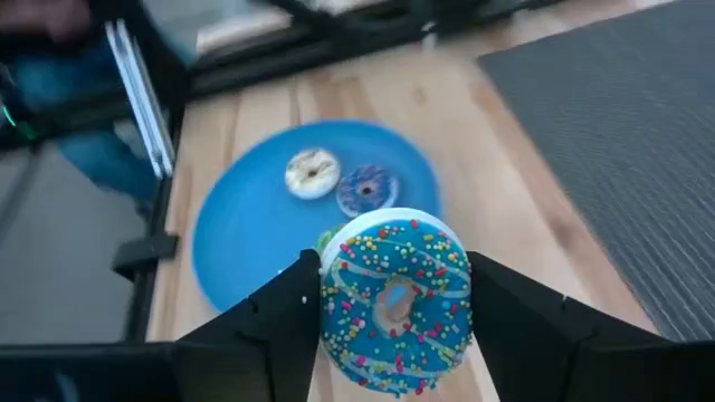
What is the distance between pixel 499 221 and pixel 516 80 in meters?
0.175

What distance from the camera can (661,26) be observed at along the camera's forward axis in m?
0.378

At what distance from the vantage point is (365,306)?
96 millimetres

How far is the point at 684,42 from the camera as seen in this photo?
357 mm

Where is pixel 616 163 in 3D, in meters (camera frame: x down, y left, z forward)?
(-0.032, -0.208, 0.291)

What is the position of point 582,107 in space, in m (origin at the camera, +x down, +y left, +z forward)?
(-0.088, -0.207, 0.333)

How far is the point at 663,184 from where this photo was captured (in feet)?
0.893

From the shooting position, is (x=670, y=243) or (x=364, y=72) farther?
(x=364, y=72)

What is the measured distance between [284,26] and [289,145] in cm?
25.1

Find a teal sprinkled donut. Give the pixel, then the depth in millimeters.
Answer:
(393, 302), 98 millimeters

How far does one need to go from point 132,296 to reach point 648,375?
0.356 m

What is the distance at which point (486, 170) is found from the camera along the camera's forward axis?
31.3 centimetres

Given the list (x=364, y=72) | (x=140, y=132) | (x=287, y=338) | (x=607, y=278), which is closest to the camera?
(x=287, y=338)

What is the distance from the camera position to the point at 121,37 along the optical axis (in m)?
0.378

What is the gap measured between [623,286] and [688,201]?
89 mm

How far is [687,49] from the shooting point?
35.0 centimetres

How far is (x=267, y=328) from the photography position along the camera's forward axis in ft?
0.205

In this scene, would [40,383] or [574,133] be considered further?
[574,133]
